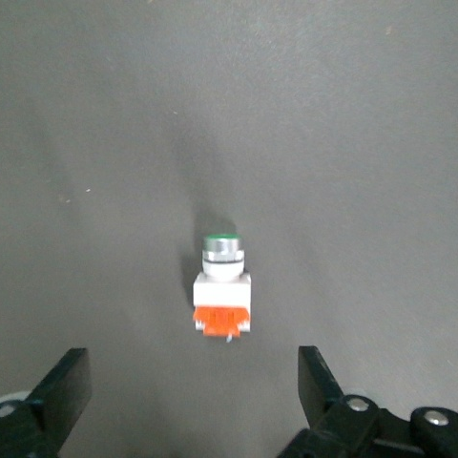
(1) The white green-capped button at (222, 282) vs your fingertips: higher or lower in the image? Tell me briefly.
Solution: In the image, the white green-capped button at (222, 282) appears higher than the fingertips.
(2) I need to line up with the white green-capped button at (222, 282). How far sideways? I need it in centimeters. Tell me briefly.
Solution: About 1.3 cm to the right.
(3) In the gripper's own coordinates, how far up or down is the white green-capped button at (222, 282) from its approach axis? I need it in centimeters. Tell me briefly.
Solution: 2.4 cm up relative to the gripper axis.
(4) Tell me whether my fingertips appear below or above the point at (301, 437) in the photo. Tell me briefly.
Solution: In the photo, the fingertips are above the point at (301, 437).
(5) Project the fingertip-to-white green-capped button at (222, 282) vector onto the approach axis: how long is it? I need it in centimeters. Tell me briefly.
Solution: Around 7.5 cm to go.
